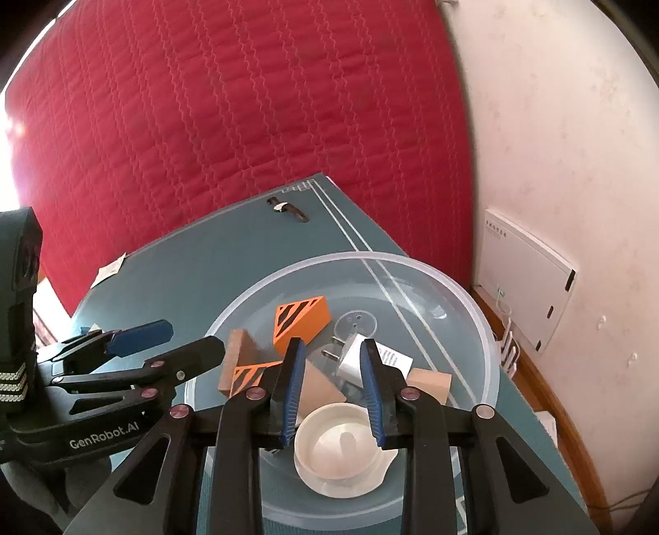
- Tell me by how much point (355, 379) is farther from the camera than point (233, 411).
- About 9 cm.
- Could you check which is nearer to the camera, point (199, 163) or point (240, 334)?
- Point (240, 334).
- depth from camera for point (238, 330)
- About 20 cm.
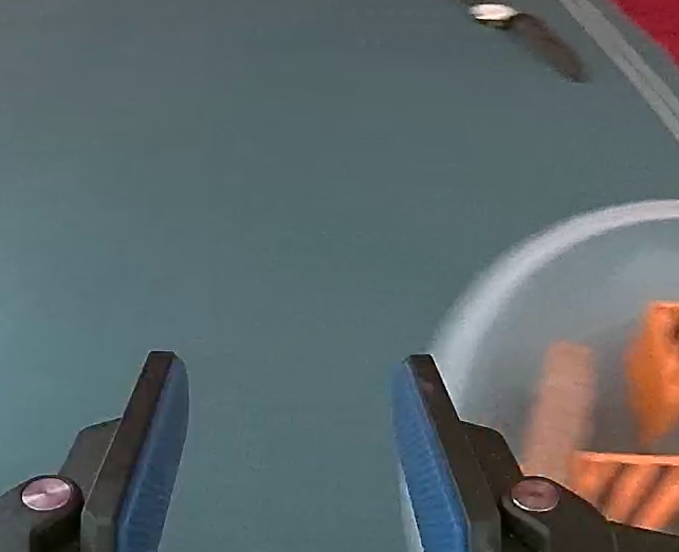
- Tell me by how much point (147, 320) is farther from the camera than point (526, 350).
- About 3 cm.
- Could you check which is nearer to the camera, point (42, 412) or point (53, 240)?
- Point (42, 412).
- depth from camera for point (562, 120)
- About 35 cm.
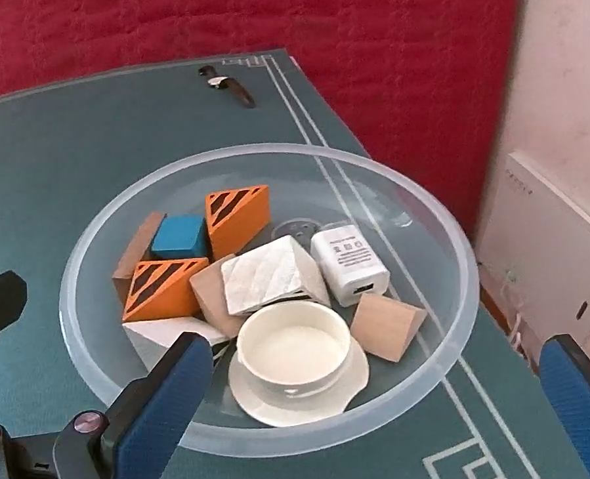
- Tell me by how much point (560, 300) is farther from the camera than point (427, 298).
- About 49 cm.
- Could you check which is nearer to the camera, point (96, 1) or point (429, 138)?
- Point (96, 1).
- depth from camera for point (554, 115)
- About 67 cm.
